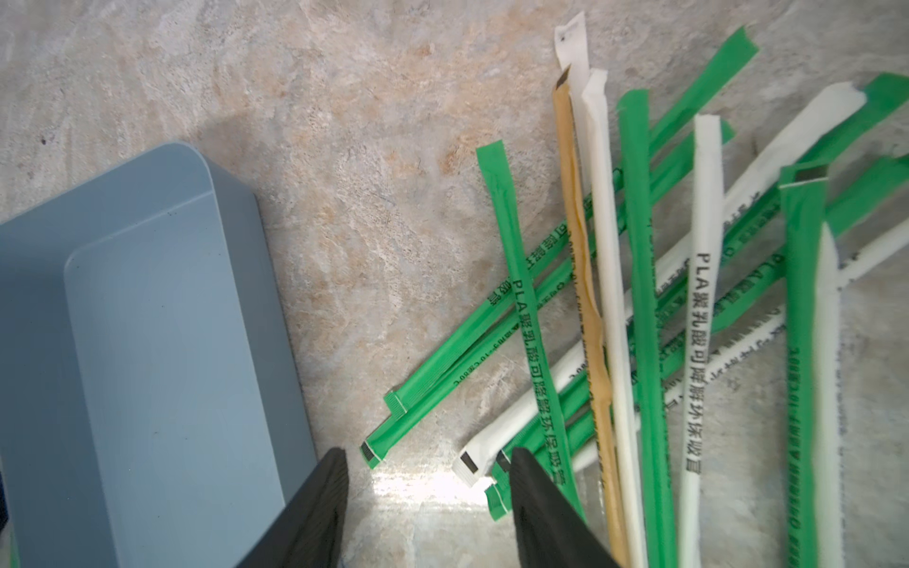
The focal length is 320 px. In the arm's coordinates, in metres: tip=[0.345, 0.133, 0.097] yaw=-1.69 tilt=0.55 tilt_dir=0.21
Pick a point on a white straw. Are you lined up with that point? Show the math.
White straw: pixel (594, 97)
Spot straight below the gripper: (468, 390)
Offset right in the image ≈ 0.061 m
Offset up in the image ≈ 0.135 m
Image right, in the arm's axes = (cos(yaw), sin(yaw)) = (cos(-1.69), sin(-1.69)) = (-0.119, -0.993)
Image up, in the arm's axes = (-sin(yaw), cos(yaw)) = (0.993, -0.119)
Move = offset right × image right + offset up × image up = 0.061 × (-0.119, -0.993) + 0.135 × (0.993, -0.119) = (0.127, -0.077) m
Target = tip + move = (0.345, 0.133) + (0.127, -0.077) = (0.472, 0.056) m
Length of the move = √(0.127² + (-0.077)²) = 0.149 m
Lined up (within 0.02 m)? 0.149 ≥ 0.02, so no
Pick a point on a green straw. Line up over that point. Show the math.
Green straw: pixel (803, 180)
Spot straight below the gripper: (468, 390)
Offset right in the image ≈ 0.140 m
Offset up in the image ≈ 0.093 m
Image right, in the arm's axes = (cos(yaw), sin(yaw)) = (cos(-1.69), sin(-1.69)) = (-0.119, -0.993)
Image up, in the arm's axes = (-sin(yaw), cos(yaw)) = (0.993, -0.119)
Move = offset right × image right + offset up × image up = 0.140 × (-0.119, -0.993) + 0.093 × (0.993, -0.119) = (0.076, -0.150) m
Target = tip + move = (0.345, 0.133) + (0.076, -0.150) = (0.421, -0.017) m
Length of the move = √(0.076² + (-0.150)²) = 0.168 m
Lined up before moving (within 0.02 m)? 0.168 ≥ 0.02, so no
